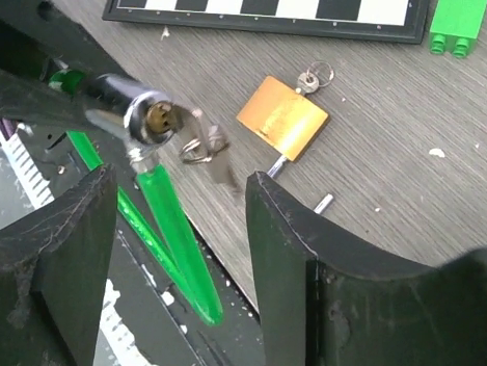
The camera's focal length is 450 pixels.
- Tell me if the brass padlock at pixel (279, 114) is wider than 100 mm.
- No
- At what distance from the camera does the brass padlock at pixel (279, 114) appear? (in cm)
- It's 38.3 cm away.
